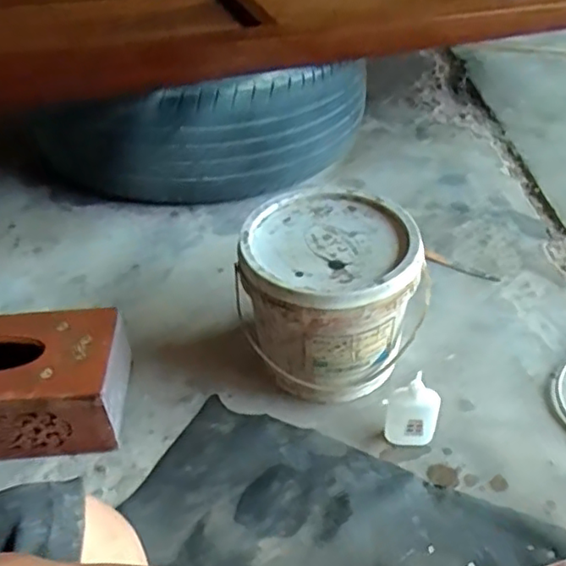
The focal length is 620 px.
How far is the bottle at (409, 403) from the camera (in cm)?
64.8
